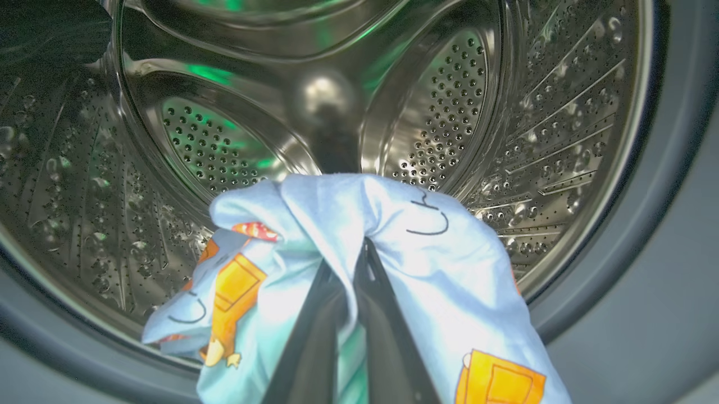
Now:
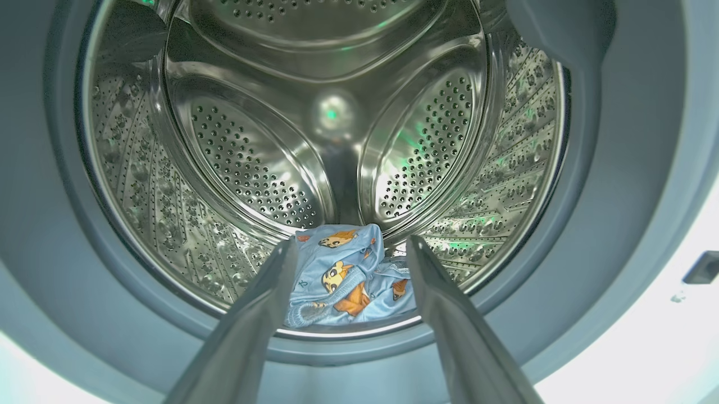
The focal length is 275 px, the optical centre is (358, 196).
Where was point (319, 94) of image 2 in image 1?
[302, 77]
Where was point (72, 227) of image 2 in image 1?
out of view
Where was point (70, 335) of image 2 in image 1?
out of view
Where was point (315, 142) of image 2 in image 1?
[304, 135]
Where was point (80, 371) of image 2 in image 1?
out of view
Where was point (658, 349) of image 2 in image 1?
out of view
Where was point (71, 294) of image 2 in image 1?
out of view
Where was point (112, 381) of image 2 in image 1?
out of view
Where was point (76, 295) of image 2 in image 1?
out of view
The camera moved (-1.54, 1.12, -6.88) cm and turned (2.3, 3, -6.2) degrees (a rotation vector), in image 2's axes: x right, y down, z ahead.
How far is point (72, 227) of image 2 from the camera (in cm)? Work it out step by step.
In image 1: out of view, so can't triangulate
Estimated depth ≈ 12.8 cm
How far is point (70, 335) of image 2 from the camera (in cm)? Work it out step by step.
In image 1: out of view, so can't triangulate
Estimated depth ≈ 11.6 cm
